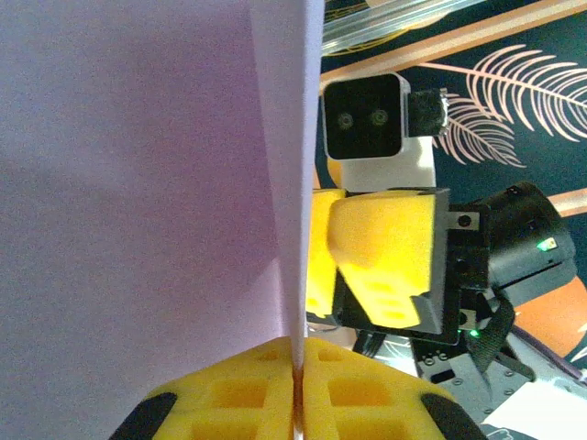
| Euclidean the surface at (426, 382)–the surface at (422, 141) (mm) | 144 |
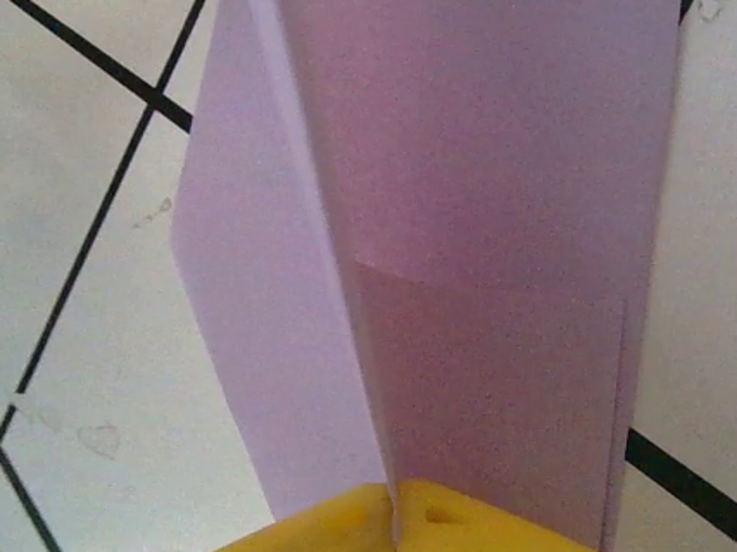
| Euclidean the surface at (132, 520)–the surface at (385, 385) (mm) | 71 |
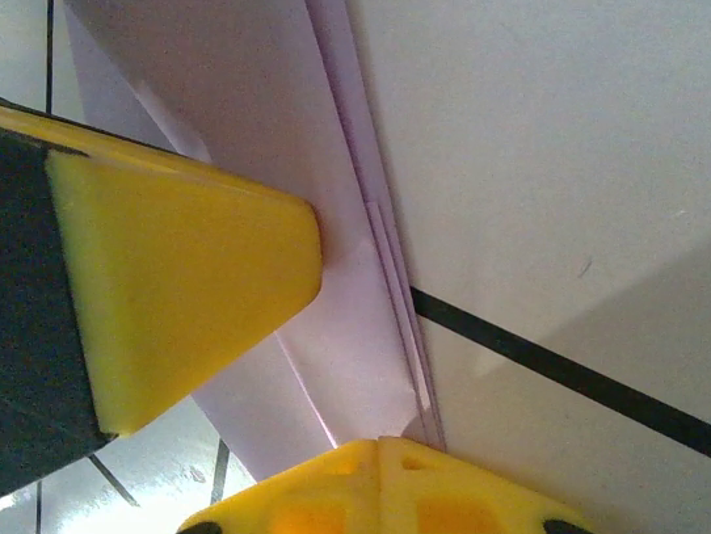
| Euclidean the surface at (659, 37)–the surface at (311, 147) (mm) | 56 |
